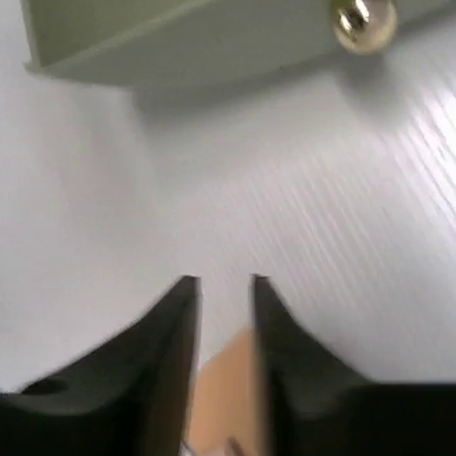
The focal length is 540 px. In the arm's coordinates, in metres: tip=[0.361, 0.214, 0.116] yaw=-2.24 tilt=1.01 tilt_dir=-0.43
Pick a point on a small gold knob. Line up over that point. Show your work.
Small gold knob: pixel (362, 6)
Where the gripper would land: (312, 284)
Offset right in the image ~ 0.033 m
Offset up in the image ~ 0.090 m
Image right, in the arm's axes = (cos(yaw), sin(yaw)) = (cos(-2.24), sin(-2.24)) = (-0.620, -0.784)
Image up, in the arm's axes = (-sin(yaw), cos(yaw)) = (0.784, -0.620)
Move = offset right * image right + offset up * image up = 0.033 * (-0.620, -0.784) + 0.090 * (0.784, -0.620) = (0.050, -0.082) m
New position = tip + move = (0.361, 0.214) + (0.050, -0.082) = (0.411, 0.132) m
Length of the move = sqrt(0.050**2 + (-0.082)**2) = 0.096 m
Already lined up (within 0.02 m)? 0.096 >= 0.02, so no
